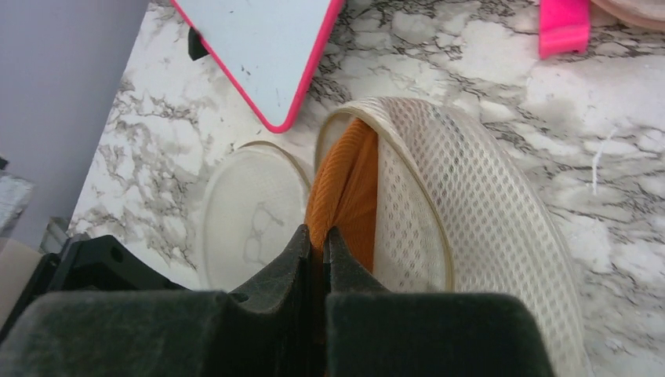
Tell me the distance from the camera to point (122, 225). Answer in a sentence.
Along the camera's viewing axis, point (122, 225) is 41.5 centimetres out.
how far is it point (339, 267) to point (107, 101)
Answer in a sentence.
Between point (339, 267) and point (107, 101), the distance is 54.1 centimetres.
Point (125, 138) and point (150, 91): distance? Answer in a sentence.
The real-world distance between point (125, 138) and point (150, 91) is approximately 7.1 centimetres.
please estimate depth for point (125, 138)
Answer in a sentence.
From the viewpoint of this photo, point (125, 138) is 43.6 centimetres away.
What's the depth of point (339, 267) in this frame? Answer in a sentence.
The depth at point (339, 267) is 9.6 centimetres.
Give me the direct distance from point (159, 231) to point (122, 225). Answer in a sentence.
Measured in 3D, the distance from point (159, 231) to point (122, 225) is 7.3 centimetres.
